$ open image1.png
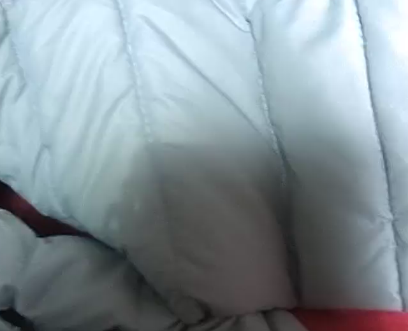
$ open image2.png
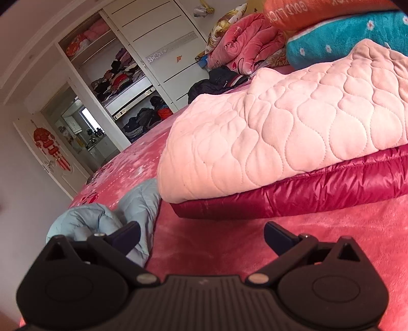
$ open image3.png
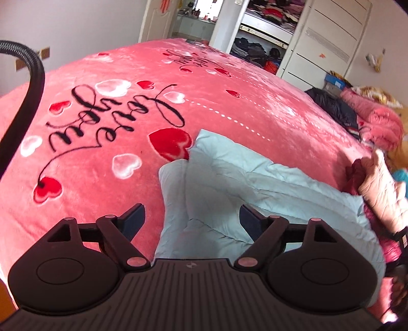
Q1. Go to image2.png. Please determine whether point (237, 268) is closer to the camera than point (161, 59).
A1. Yes

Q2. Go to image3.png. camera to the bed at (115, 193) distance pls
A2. 22.6 centimetres

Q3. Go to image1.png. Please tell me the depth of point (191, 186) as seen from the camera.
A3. 18.4 centimetres

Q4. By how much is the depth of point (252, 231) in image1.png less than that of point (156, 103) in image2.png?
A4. 215.3 centimetres

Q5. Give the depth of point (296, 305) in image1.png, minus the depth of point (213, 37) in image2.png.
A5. -78.3 centimetres

